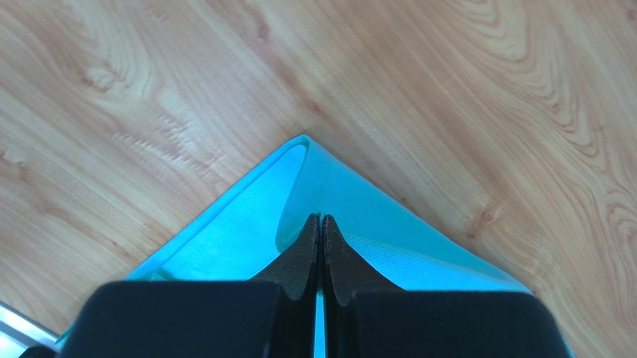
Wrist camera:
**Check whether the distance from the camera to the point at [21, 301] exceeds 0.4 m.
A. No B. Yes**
A. No

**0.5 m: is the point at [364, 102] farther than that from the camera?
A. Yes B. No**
B. No

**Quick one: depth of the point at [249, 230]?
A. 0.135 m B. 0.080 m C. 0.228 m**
C. 0.228 m

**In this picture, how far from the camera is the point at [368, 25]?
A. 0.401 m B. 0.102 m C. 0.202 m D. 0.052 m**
C. 0.202 m

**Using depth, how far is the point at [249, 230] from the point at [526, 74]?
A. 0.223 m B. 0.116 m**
A. 0.223 m

